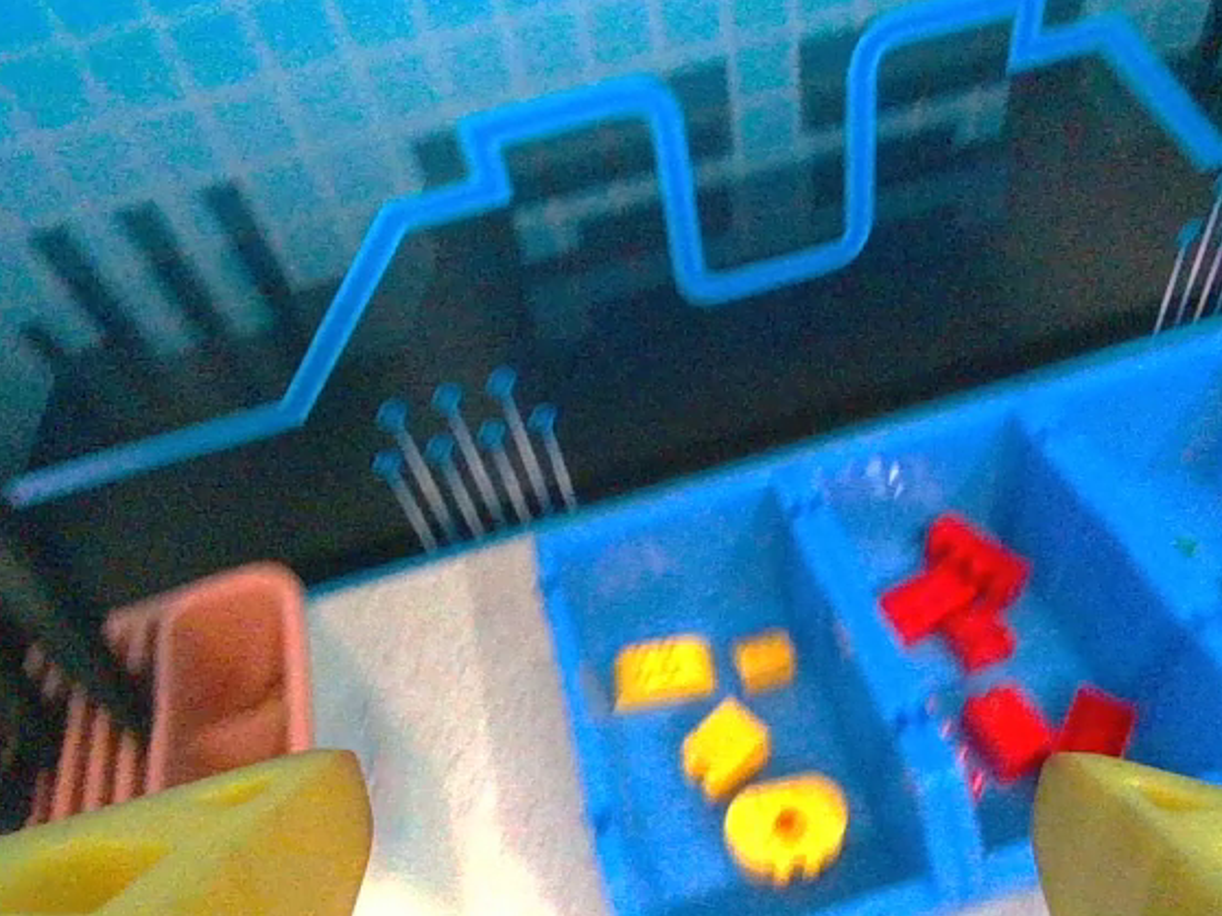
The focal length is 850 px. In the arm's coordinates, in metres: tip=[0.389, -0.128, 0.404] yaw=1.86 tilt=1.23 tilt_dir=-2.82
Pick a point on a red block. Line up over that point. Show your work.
Red block: pixel (1006, 726)
Spot straight below the gripper: below the image
Offset right in the image ≈ 0.135 m
Offset up in the image ≈ 0.183 m
Image right, in the arm's axes = (cos(yaw), sin(yaw)) = (cos(1.86), sin(1.86)) = (-0.285, 0.958)
Image up, in the arm's axes = (-sin(yaw), cos(yaw)) = (-0.958, -0.285)
Move = offset right · image right + offset up · image up = 0.135 · (-0.285, 0.958) + 0.183 · (-0.958, -0.285) = (-0.214, 0.077) m
Target = tip + move = (0.389, -0.128) + (-0.214, 0.077) = (0.175, -0.051) m
Length of the move = √((-0.214)² + 0.077²) = 0.227 m
Lined up before moving (within 0.02 m)? 0.227 ≥ 0.02, so no
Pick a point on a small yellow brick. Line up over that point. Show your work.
Small yellow brick: pixel (764, 661)
Spot straight below the gripper: below the image
Offset right in the image ≈ 0.005 m
Offset up in the image ≈ 0.234 m
Image right, in the arm's axes = (cos(yaw), sin(yaw)) = (cos(1.86), sin(1.86)) = (-0.285, 0.958)
Image up, in the arm's axes = (-sin(yaw), cos(yaw)) = (-0.958, -0.285)
Move = offset right · image right + offset up · image up = 0.005 · (-0.285, 0.958) + 0.234 · (-0.958, -0.285) = (-0.226, -0.062) m
Target = tip + move = (0.389, -0.128) + (-0.226, -0.062) = (0.163, -0.190) m
Length of the move = √((-0.226)² + (-0.062)²) = 0.234 m
Lined up before moving (within 0.02 m)? 0.234 ≥ 0.02, so no
